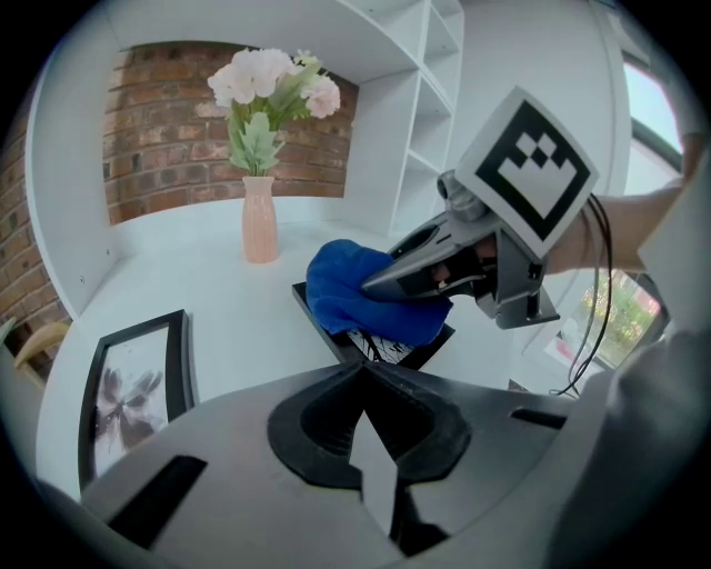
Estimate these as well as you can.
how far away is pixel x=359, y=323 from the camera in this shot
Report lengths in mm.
139 mm

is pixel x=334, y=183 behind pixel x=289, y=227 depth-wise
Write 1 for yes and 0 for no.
1

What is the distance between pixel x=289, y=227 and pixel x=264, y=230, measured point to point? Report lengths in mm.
234 mm

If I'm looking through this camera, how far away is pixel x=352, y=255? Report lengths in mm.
167 mm

